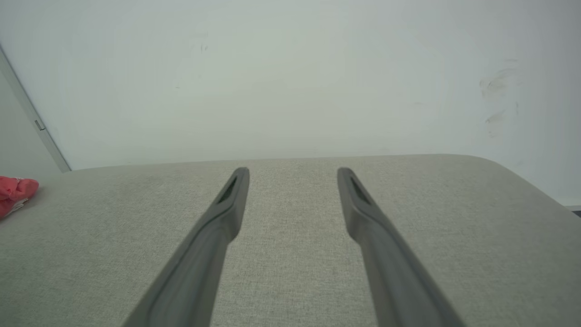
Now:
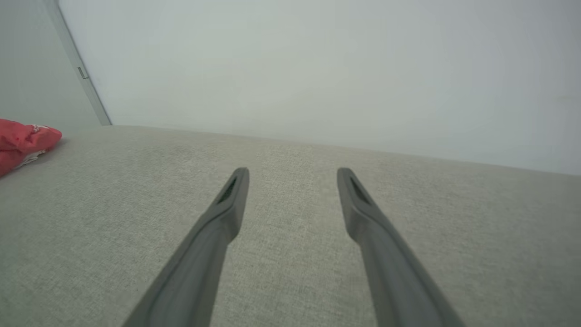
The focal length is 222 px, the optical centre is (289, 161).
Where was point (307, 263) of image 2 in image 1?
[249, 226]
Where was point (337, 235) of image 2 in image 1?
[267, 209]
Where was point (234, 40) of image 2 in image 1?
[184, 87]
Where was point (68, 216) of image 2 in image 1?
[78, 236]
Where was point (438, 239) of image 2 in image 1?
[323, 201]
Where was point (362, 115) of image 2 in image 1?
[292, 133]
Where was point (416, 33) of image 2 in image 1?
[316, 73]
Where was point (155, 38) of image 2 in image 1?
[113, 89]
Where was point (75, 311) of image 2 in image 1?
[108, 280]
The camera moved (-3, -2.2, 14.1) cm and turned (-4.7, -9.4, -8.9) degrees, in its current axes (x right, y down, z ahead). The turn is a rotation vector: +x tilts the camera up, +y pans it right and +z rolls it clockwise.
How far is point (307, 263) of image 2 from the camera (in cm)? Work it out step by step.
Same point in image 1: (249, 226)
Lens distortion: small
With the camera's turn undone = (249, 226) rotated by (4.7, 9.4, 8.9) degrees = (278, 202)
Disparity in y = 202 - 263 = -61 px
Pixels from centre = 202 - 161 = 41 px
Depth = (focal length * move down - pixels from centre * move ahead) / disparity = (222 * (-2.2) - 41 * 14.1) / (-61) = (-488.4 - 578.1) / (-61) = -1066.5 / (-61) = 17.5 cm
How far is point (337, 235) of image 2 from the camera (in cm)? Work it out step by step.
Same point in image 1: (267, 209)
Lens distortion: small
With the camera's turn undone = (267, 209) rotated by (4.7, 9.4, 8.9) degrees = (298, 189)
Disparity in y = 189 - 235 = -46 px
Pixels from centre = 189 - 161 = 28 px
Depth = (focal length * move down - pixels from centre * move ahead) / disparity = (222 * (-2.2) - 28 * 14.1) / (-46) = (-488.4 - 394.8) / (-46) = -883.2 / (-46) = 19.2 cm
